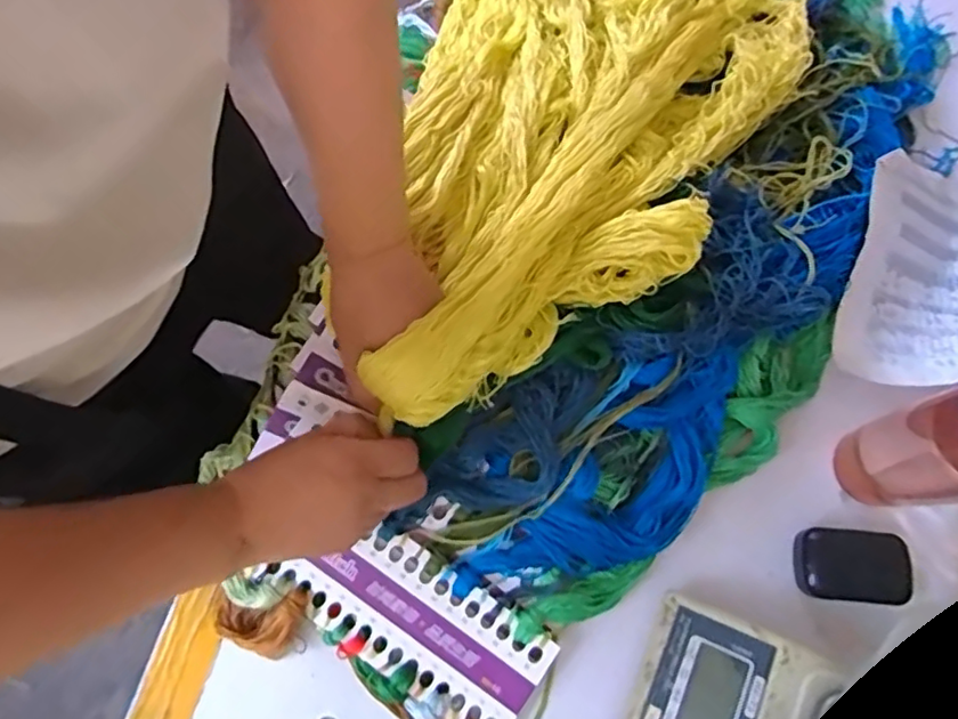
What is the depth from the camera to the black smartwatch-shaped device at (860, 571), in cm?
49.1
